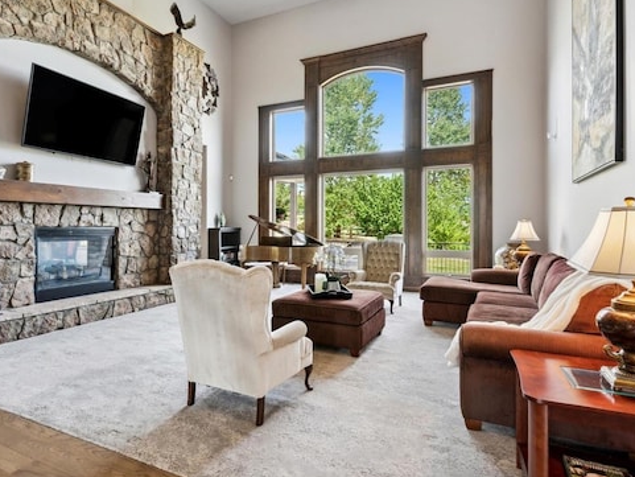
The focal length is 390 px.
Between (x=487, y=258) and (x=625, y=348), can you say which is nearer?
(x=625, y=348)

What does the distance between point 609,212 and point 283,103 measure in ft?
24.4

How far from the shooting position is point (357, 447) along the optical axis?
2.07 m

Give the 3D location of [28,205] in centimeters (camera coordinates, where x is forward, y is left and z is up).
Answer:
(420, 333, 38)

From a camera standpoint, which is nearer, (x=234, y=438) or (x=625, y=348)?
(x=625, y=348)

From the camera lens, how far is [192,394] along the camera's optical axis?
2484 mm

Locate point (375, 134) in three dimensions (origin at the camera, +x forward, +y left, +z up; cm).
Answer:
(772, -111, 204)

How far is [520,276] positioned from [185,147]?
5212mm

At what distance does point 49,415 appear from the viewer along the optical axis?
2238mm

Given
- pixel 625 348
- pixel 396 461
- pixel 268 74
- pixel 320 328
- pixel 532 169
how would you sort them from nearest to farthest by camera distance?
pixel 625 348 → pixel 396 461 → pixel 320 328 → pixel 532 169 → pixel 268 74

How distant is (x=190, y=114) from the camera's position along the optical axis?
6.48m

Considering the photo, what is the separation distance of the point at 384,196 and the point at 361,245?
191 centimetres

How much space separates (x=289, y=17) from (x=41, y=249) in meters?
6.68

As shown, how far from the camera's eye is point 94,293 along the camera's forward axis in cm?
501

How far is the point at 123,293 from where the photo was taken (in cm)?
510

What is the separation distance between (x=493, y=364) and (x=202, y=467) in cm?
163

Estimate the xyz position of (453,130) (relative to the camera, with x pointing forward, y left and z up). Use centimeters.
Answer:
(712, -238, 192)

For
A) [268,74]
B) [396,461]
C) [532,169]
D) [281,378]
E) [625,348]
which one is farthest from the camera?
[268,74]

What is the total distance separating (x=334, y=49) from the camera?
785cm

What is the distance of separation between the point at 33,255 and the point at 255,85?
5901mm

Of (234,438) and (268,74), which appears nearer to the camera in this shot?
(234,438)

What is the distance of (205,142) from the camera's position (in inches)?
311

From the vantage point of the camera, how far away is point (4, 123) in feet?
13.3
